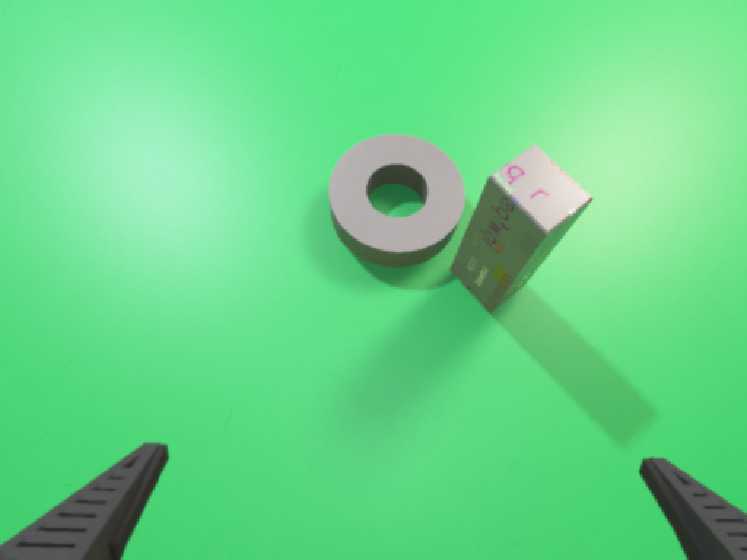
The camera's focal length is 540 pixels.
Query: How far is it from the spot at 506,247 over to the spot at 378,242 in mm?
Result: 69 millimetres
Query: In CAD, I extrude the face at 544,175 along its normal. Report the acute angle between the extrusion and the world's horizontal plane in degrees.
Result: 90°
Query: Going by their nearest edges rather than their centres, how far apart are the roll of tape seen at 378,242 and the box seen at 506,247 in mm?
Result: 11 millimetres
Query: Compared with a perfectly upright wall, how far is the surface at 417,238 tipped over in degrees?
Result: 90°
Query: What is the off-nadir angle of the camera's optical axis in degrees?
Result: 22°
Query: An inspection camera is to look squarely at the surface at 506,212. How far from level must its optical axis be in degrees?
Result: 0°
